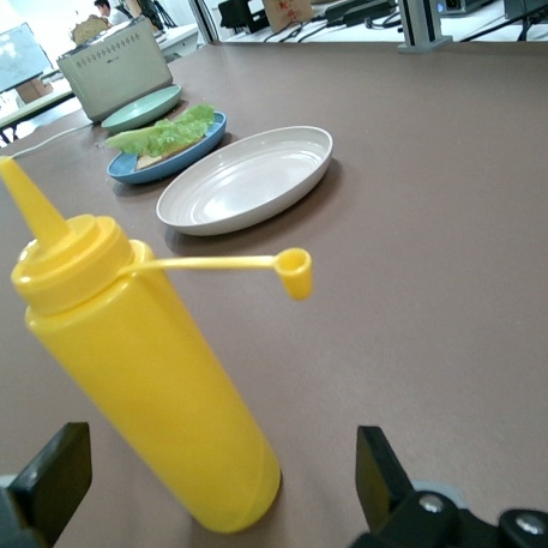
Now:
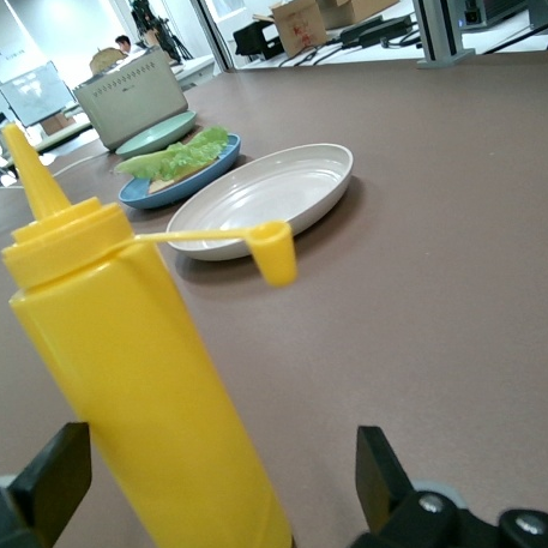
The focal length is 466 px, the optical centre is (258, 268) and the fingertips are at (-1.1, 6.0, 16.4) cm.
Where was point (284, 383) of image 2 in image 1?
[267, 344]
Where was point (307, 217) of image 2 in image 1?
[290, 197]
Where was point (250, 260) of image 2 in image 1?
[236, 237]
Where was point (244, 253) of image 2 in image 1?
[230, 229]
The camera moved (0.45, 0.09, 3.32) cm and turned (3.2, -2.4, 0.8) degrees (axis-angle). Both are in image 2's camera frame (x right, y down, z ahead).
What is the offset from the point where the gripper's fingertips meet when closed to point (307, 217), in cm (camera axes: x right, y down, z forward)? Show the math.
In image 1: (290, 197)
Lens distortion: small
Corrected for the turn = (290, 197) rotated by (-3.2, 2.4, -0.8) degrees = (309, 223)
Parallax in y = 223 - 217 = 6 px, too small to triangulate
Estimated depth ≈ 37.9 cm
Right of the camera = (x - centre x) · depth / focal length = (307 - 258) · 37.9 / 466 = 4.0 cm
Down from the camera = (y - centre y) · depth / focal length = (217 - 268) · 37.9 / 466 = -4.1 cm
Offset = (right, down, depth) - fingertips = (4.0, -4.1, 37.9) - (-1.1, 6.0, 16.4) = (5.1, -10.1, 21.5) cm
If I closed now, would that point be between the fingertips? no
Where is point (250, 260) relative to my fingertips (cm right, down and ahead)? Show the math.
In image 1: (236, 237)
Lens distortion: small
Corrected for the turn = (236, 237) rotated by (-3.2, 2.4, -0.8) degrees = (255, 263)
Parallax in x = 255 - 250 = 5 px, too small to triangulate
Estimated depth ≈ 40.4 cm
Right of the camera = (x - centre x) · depth / focal length = (250 - 258) · 40.4 / 466 = -0.7 cm
Down from the camera = (y - centre y) · depth / focal length = (260 - 268) · 40.4 / 466 = -0.7 cm
Offset = (right, down, depth) - fingertips = (-0.7, -0.7, 40.4) - (-1.1, 6.0, 16.4) = (0.4, -6.7, 24.0) cm
If I closed now, would that point be between the fingertips? no
